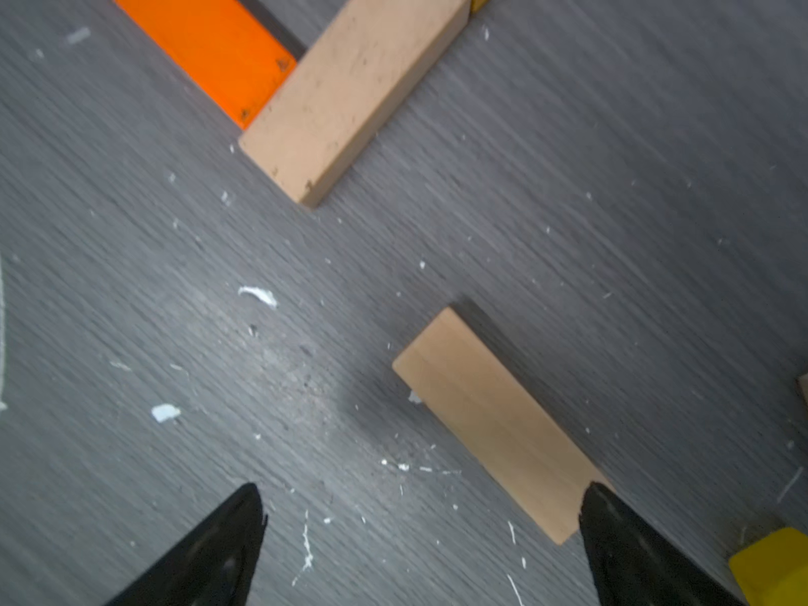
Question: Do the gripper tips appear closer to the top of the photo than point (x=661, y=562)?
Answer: Yes.

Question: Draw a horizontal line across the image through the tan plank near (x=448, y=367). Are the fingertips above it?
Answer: No.

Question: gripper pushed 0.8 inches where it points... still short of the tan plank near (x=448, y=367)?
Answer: Yes.

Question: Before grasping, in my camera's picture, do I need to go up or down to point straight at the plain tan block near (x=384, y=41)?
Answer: Up.

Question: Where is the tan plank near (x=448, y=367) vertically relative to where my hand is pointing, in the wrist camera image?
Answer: Up: 0.6 inches.

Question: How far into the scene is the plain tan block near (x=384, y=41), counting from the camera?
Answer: 4.5 inches.

